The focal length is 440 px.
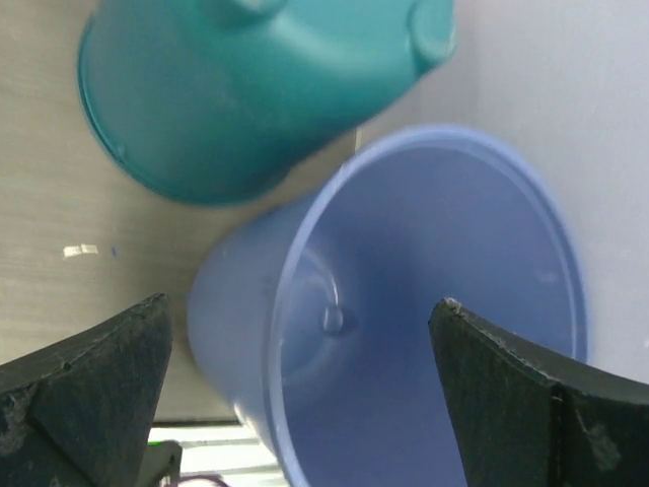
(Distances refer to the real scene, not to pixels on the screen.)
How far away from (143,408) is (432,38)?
0.761 ft

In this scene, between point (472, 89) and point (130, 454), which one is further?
point (472, 89)

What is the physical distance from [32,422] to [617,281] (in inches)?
14.02

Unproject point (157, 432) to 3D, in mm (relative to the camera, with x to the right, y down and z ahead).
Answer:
(-160, 182, 411)

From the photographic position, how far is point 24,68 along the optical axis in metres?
0.374

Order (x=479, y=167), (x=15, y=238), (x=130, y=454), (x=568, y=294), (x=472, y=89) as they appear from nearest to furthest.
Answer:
1. (x=130, y=454)
2. (x=479, y=167)
3. (x=568, y=294)
4. (x=15, y=238)
5. (x=472, y=89)

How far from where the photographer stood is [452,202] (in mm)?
334

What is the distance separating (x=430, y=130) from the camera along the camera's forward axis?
0.829ft

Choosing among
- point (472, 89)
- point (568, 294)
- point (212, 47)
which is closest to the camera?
point (212, 47)

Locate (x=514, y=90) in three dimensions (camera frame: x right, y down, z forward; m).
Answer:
(0.177, -0.142, 0.415)

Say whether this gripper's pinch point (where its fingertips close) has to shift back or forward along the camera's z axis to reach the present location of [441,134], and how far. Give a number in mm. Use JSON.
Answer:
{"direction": "forward", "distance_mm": 108}

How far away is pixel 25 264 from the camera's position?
366 mm

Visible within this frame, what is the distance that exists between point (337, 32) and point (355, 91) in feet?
0.104

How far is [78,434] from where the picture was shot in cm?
8.3

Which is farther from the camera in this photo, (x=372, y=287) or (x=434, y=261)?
(x=372, y=287)

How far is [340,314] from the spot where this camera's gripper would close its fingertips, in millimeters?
350

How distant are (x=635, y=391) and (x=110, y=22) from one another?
13.69 inches

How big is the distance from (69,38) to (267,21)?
0.295m

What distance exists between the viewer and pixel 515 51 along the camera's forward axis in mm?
420

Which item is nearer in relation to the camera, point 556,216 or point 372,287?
point 556,216

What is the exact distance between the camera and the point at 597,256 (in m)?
0.331

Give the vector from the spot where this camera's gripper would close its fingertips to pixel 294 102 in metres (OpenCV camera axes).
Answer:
(-0.008, -0.096, 0.089)

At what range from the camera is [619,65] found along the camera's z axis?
0.338 metres

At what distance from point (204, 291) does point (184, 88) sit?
0.574 feet

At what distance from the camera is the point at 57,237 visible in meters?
0.380

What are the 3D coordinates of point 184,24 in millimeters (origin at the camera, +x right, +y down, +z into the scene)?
(-71, -110, 219)

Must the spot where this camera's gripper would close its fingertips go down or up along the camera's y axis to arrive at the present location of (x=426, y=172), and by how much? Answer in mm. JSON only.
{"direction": "up", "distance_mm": 69}
